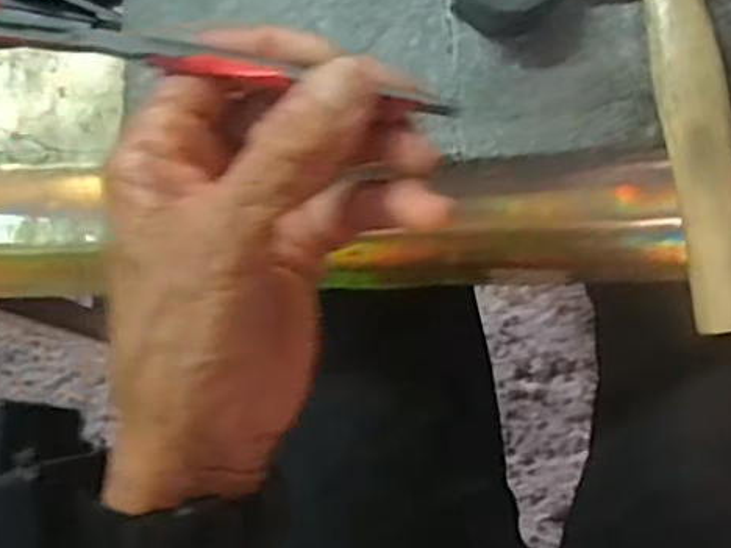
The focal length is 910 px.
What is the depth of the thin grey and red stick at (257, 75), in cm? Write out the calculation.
Endpoints: (101, 46), (440, 98)
Actual size ≈ 8.8 cm
Size in the image = √((440 - 101)² + (98 - 46)²) = 343 px
Depth = focal length × actual size / size in the image = 910 × 8.8 / 343 = 23.3 cm
